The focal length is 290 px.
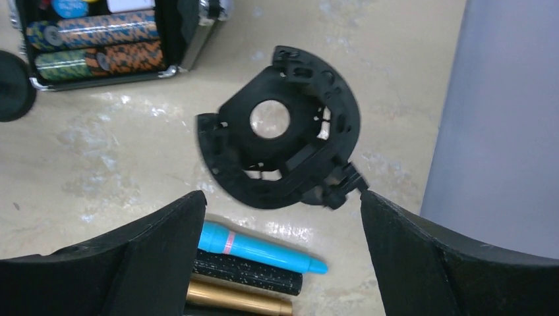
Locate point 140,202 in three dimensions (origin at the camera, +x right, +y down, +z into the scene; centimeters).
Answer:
(-24.0, 6.8, 47.4)

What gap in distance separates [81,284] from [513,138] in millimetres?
467

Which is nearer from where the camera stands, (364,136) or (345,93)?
(345,93)

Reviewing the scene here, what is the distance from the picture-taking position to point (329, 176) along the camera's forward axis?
8.01 inches

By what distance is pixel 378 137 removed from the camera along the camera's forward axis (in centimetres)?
48.5

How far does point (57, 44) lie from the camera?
0.423 metres

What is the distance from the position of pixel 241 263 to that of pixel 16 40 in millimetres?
495

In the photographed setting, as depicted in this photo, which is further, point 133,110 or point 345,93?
point 133,110

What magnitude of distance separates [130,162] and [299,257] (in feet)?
1.048

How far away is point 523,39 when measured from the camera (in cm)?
38.2

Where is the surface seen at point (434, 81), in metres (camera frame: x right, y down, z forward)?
(0.253, -0.136, 0.482)

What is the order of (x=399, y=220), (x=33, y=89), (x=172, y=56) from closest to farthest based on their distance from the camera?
(x=399, y=220), (x=172, y=56), (x=33, y=89)

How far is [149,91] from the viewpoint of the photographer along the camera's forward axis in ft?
1.507

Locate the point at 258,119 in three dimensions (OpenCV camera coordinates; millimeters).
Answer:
(-44, -70, 472)

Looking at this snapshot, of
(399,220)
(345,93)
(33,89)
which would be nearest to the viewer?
(399,220)

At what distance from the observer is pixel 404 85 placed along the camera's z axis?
479 millimetres

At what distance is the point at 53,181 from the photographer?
0.464m

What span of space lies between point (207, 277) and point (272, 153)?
13.87 inches

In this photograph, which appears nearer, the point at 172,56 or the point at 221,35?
the point at 172,56

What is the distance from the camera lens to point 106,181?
1.537ft

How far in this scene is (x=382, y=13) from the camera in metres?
0.467

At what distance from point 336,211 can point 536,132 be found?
290 millimetres

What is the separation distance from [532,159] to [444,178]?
0.502 ft
